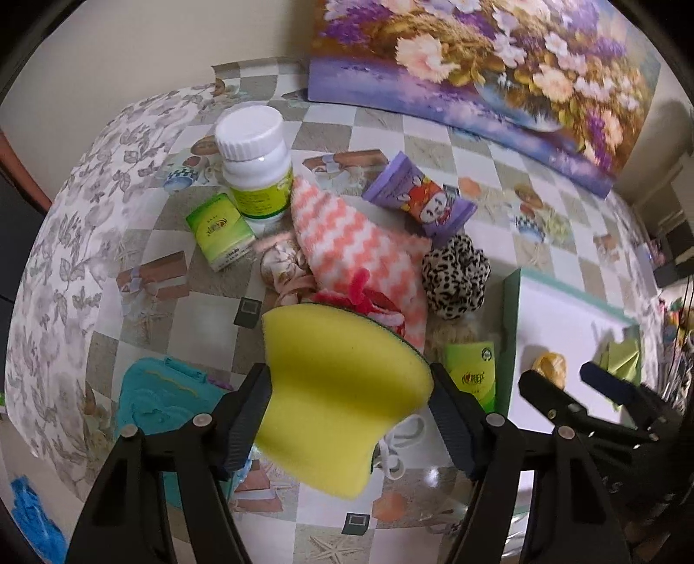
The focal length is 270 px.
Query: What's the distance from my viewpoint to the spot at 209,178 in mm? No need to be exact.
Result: 251
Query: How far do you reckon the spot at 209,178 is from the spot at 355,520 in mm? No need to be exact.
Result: 367
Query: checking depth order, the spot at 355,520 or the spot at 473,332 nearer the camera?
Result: spot at 355,520
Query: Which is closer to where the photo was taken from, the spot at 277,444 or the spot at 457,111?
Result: spot at 277,444
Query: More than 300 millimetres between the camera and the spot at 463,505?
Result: no
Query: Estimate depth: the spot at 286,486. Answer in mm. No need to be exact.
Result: 168
